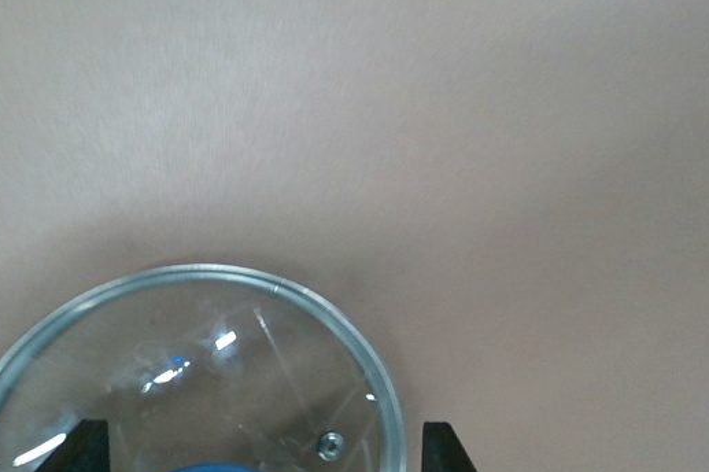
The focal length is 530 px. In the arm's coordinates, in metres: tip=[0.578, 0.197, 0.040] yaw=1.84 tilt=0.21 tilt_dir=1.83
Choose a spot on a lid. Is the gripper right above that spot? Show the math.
Lid: pixel (210, 362)
Going straight down, the gripper lands at: (252, 380)
Offset right in the picture ≈ -0.016 m
Offset up in the picture ≈ 0.009 m
Picture right, in the arm's axes = (cos(yaw), sin(yaw)) = (cos(1.84), sin(1.84)) = (-0.266, 0.964)
Picture up, in the arm's axes = (-sin(yaw), cos(yaw)) = (-0.964, -0.266)
Move = offset right * picture right + offset up * picture up = -0.016 * (-0.266, 0.964) + 0.009 * (-0.964, -0.266) = (-0.004, -0.018) m
New position = tip + move = (0.578, 0.197) + (-0.004, -0.018) = (0.574, 0.179) m
Distance to move = sqrt((-0.004)^2 + (-0.018)^2) = 0.018 m
Lined up (within 0.02 m)? 0.018 < 0.02, so yes
